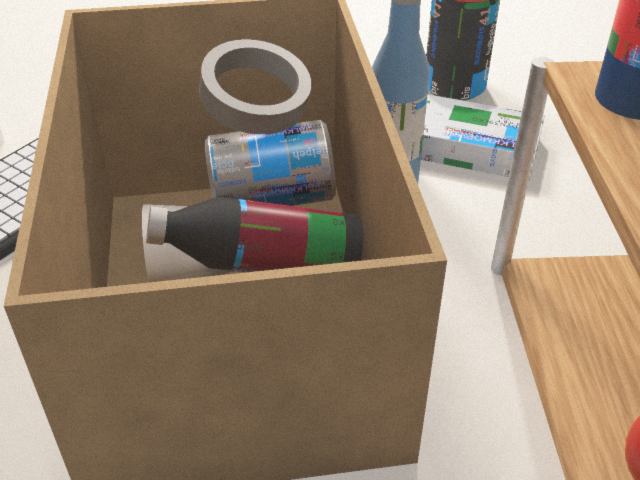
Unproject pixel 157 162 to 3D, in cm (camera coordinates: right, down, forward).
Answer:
(-17.4, -8.3, 84.7)

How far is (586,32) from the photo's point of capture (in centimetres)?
116.3

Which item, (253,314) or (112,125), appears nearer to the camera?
(253,314)

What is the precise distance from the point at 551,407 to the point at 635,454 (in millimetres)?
92

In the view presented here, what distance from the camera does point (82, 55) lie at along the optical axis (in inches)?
29.68

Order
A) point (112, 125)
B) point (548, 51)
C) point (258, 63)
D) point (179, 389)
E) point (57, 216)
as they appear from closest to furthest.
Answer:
point (179, 389) → point (57, 216) → point (258, 63) → point (112, 125) → point (548, 51)

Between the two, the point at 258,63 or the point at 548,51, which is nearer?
the point at 258,63

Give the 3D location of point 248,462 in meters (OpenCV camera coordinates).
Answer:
(-0.053, 0.166, 0.589)

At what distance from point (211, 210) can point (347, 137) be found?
0.643 feet

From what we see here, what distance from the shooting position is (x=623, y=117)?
0.575 meters

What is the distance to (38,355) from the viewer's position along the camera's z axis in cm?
48.0

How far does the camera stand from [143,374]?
50.6 cm

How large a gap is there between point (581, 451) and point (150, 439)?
330mm

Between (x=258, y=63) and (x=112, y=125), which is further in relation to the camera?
(x=112, y=125)

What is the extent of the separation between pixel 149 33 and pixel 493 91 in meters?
0.487

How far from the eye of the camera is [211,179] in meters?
0.685

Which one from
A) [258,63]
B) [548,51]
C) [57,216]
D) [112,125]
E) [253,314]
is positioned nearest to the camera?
[253,314]

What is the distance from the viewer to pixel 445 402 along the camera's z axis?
667mm

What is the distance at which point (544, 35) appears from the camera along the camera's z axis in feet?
3.795

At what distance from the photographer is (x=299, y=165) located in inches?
27.06

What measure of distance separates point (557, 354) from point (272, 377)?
11.36 inches

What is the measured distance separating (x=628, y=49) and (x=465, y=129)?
36.6cm

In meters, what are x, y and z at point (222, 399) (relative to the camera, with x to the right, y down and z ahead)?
(-0.066, 0.108, 0.534)
